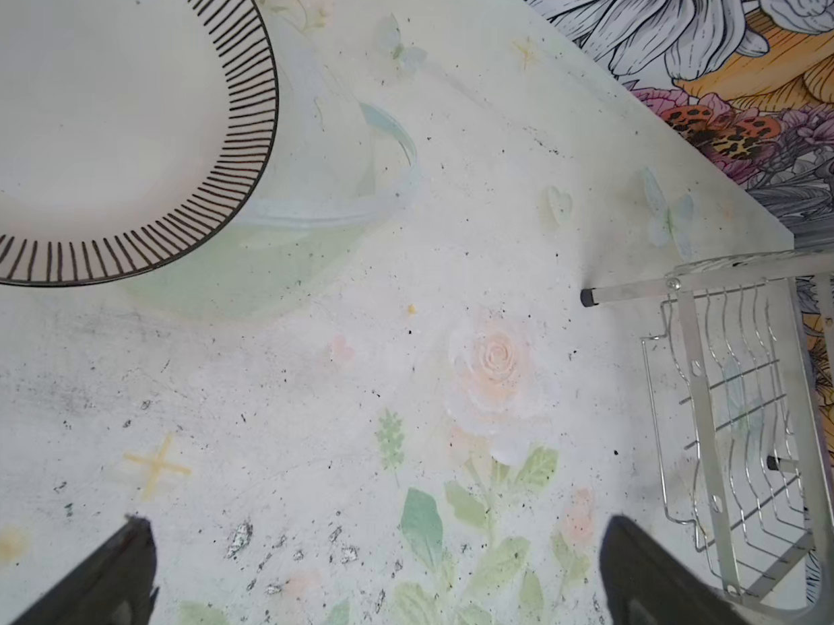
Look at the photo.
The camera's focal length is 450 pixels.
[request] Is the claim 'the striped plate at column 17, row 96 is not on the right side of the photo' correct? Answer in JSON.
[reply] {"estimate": "yes"}
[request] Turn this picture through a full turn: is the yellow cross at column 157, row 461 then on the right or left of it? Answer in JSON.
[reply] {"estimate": "left"}
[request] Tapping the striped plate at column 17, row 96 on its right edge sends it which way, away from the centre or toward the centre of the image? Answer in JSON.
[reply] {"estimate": "away from the centre"}
